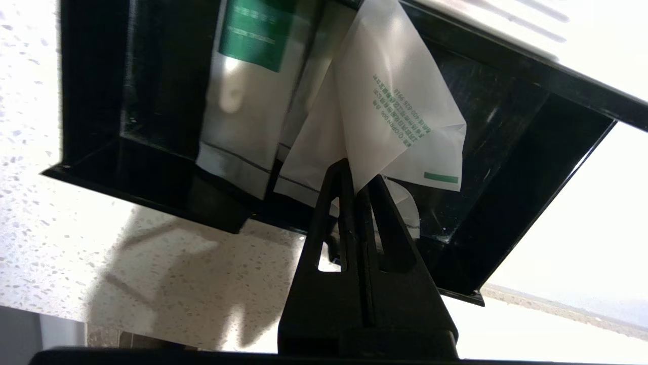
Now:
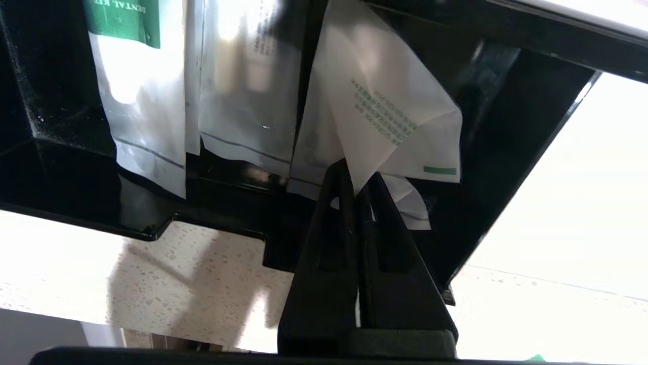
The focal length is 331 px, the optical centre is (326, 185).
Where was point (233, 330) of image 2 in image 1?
[248, 341]
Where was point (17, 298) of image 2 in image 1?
[29, 298]
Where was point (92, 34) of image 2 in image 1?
[220, 55]
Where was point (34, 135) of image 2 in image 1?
[121, 134]
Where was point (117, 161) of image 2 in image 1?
[197, 163]
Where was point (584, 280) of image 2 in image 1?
[570, 302]
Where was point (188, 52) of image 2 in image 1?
[294, 77]
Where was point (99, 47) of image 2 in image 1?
[222, 66]
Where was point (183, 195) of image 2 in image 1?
[261, 197]
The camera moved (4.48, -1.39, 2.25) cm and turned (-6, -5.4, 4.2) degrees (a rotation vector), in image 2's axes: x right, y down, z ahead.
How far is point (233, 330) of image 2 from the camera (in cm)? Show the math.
Match in image 1: (248, 341)
Lens distortion: small
Corrected for the turn = (248, 341) rotated by (6, 5.4, -4.2) degrees = (293, 302)
Parallax in x = 293 − 233 = 60 px
Pixels from centre = 293 − 326 = -33 px
Depth = (focal length × move right − pixels from centre × move ahead) / parallax = (331 × 4.48 − (-33) × 2.25) / 60 = (1482.88 − (-74.25)) / 60 = 1557.13 / 60 = 26.0 cm
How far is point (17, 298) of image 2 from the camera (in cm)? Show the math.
Match in image 1: (29, 298)
Lens distortion: small
Corrected for the turn = (29, 298) rotated by (6, 5.4, -4.2) degrees = (96, 272)
Parallax in x = 96 − 17 = 79 px
Pixels from centre = 96 − 326 = -230 px
Depth = (focal length × move right − pixels from centre × move ahead) / parallax = (331 × 4.48 − (-230) × 2.25) / 79 = (1482.88 − (-517.5)) / 79 = 2000.38 / 79 = 25.3 cm
